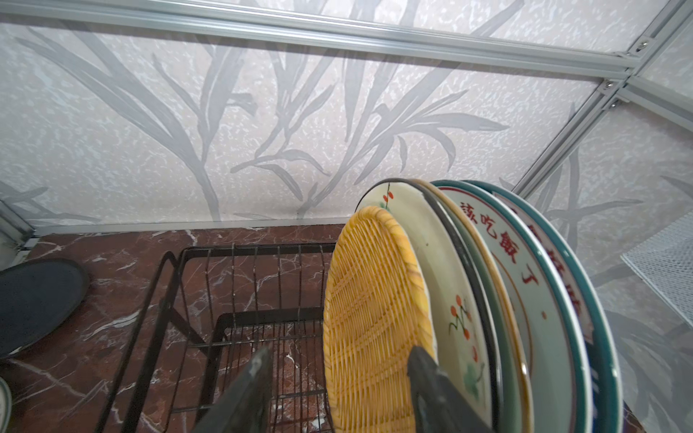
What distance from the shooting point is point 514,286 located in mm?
143

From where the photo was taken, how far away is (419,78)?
44.2 cm

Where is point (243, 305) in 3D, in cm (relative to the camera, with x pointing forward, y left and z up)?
(47.5, 18.5, -15.8)

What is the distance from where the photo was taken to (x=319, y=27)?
1.100 feet

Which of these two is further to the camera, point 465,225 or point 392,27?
point 392,27

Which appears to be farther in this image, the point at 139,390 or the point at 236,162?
the point at 236,162

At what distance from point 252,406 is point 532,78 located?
0.65 m

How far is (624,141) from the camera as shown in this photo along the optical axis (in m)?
0.48

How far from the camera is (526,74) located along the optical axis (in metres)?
0.47

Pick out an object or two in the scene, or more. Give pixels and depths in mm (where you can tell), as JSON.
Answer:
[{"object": "orange woven-look round plate", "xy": [375, 300], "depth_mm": 178}, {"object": "black wire dish rack", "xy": [232, 254]}, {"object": "cream floral plate", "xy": [442, 269], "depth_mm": 124}]

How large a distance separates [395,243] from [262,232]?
48.6cm

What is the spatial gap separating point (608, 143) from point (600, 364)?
64.4 centimetres

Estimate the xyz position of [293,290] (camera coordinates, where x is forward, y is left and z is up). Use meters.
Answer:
(0.505, 0.094, -0.140)

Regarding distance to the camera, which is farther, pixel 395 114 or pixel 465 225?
pixel 395 114

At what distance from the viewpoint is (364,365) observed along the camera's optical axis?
0.19 m

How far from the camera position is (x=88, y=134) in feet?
1.39

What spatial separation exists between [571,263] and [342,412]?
191 millimetres

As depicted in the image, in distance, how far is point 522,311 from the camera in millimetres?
139
